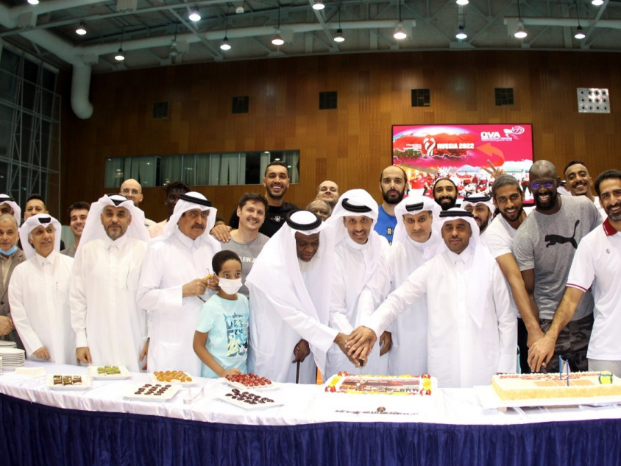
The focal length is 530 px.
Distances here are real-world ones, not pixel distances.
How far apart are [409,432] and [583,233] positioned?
2028 millimetres

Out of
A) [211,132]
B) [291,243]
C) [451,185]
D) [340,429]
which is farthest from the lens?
[211,132]

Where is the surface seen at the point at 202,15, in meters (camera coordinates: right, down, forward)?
(-2.75, -5.60, 13.90)

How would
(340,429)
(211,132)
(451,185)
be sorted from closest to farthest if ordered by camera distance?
(340,429) < (451,185) < (211,132)

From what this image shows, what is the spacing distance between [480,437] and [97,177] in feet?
53.3

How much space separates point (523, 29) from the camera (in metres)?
12.0

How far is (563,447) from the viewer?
2181 mm

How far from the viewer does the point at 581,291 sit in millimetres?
3117

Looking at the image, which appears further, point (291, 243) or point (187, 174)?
point (187, 174)

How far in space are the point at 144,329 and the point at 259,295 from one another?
3.86 feet

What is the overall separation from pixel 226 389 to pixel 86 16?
42.5 ft

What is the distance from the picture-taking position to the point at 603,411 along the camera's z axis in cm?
226

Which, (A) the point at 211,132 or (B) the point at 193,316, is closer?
(B) the point at 193,316

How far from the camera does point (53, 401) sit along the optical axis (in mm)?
2833

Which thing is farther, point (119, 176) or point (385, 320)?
point (119, 176)

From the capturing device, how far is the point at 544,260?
3.38 m

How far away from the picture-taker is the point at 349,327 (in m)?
3.39

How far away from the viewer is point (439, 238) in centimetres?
350

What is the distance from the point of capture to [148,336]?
13.1 feet

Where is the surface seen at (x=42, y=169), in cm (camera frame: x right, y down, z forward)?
(-787, -186, 1630)

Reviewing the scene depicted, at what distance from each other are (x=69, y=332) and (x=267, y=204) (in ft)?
6.08

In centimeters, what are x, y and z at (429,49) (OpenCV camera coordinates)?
(331, -509, 1449)

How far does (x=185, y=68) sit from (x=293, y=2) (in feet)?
14.3
